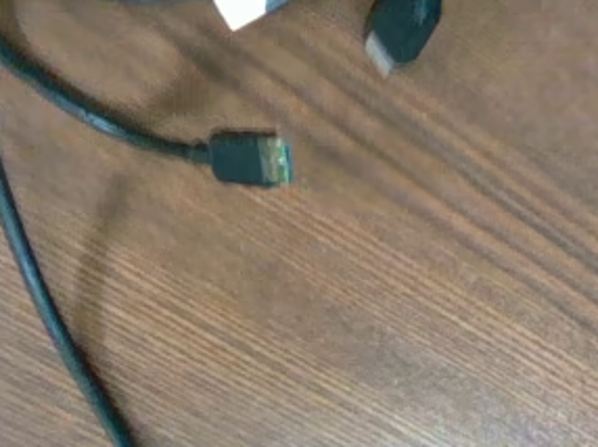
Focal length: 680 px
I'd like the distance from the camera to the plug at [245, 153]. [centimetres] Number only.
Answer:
20.3
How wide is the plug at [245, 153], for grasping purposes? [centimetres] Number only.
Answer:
1.6
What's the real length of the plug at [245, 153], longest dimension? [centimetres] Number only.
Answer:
2.5
